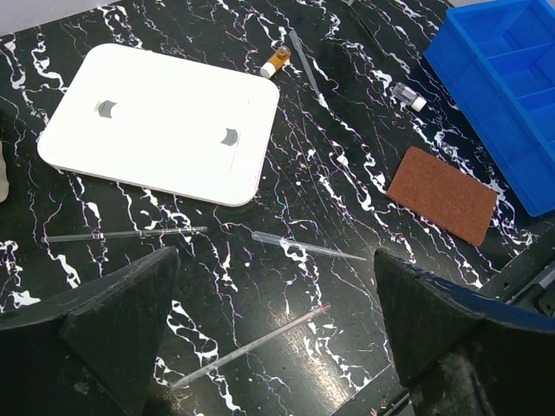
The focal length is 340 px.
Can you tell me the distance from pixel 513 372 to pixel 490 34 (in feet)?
2.445

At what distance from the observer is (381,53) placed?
598 mm

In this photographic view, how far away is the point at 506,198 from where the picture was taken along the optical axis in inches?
20.22

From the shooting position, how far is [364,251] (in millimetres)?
454

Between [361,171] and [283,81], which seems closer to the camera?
[361,171]

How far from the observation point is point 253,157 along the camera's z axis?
474 millimetres

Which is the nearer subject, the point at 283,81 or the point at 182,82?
the point at 182,82

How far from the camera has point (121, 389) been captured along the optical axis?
97mm

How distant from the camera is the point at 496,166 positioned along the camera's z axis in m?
0.533

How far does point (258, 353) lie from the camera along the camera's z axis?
392mm

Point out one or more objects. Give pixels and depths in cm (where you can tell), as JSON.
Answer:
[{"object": "amber vial", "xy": [275, 62], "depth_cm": 54.4}, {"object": "plastic pipette", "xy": [303, 247], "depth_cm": 44.2}, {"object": "small clear vial", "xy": [408, 94]}]

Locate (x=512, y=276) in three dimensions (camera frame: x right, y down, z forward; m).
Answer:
(0.328, 0.091, 0.470)

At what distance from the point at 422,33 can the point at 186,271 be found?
601 mm

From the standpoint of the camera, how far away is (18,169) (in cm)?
44.1

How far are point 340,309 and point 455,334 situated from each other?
1.163ft

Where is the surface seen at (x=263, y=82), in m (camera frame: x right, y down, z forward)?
(-0.024, -0.197, 0.518)

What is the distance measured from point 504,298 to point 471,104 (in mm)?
303

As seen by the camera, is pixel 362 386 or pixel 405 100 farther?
pixel 405 100
